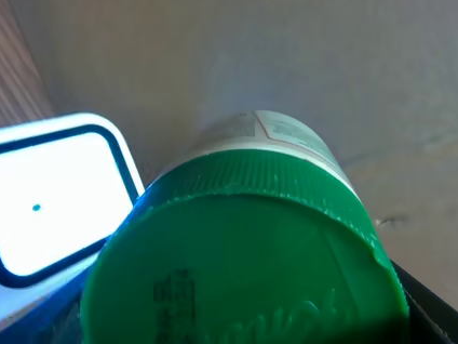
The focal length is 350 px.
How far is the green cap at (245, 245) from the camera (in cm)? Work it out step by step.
Actual span ≈ 5.0 cm
Edge pixels: (104, 247), (380, 245)
Apparent span = √((380 − 104)² + (247 − 245)²) = 276 px
Distance = focal length × actual span / apparent span = 350 × 5.0 / 276 = 6.3 cm
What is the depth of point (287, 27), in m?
0.232
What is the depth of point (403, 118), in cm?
21.7
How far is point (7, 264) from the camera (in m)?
0.166
